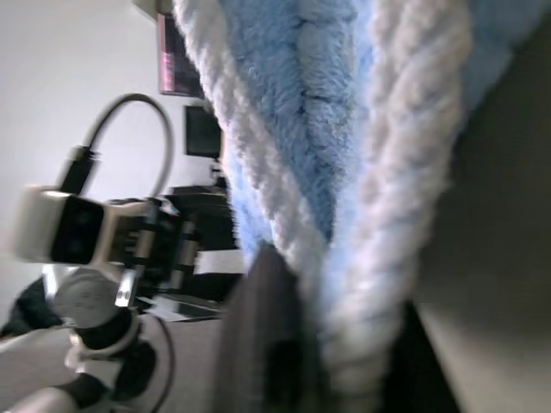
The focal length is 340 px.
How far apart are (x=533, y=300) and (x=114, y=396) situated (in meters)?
0.354

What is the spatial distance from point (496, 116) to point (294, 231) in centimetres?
6.2

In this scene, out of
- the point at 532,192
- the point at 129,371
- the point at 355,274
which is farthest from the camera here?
the point at 129,371

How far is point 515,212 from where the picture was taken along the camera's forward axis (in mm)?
87

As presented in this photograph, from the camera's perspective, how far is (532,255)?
0.084 meters

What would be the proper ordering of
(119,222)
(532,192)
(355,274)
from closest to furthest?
(355,274)
(532,192)
(119,222)

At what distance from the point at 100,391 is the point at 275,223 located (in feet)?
1.098

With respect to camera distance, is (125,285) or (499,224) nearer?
(499,224)

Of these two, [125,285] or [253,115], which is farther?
[125,285]

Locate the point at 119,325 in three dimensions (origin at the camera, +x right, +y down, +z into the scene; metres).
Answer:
(-0.147, 0.115, 0.326)

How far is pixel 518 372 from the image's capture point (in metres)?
0.090

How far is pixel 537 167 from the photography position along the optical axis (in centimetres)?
8.1

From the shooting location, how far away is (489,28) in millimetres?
73

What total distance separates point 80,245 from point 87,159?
0.057 meters

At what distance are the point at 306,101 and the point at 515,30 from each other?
0.048 metres

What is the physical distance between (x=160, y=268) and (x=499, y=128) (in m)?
0.200

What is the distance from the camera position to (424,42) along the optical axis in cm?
5.7

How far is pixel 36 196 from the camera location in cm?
19.2

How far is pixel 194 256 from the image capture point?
9.25 inches

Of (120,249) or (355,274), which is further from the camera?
(120,249)

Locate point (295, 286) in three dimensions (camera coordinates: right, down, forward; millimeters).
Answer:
(5, 16, 67)

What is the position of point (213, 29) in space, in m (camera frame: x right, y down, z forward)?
(-0.012, -0.038, 0.073)

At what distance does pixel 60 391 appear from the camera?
295mm
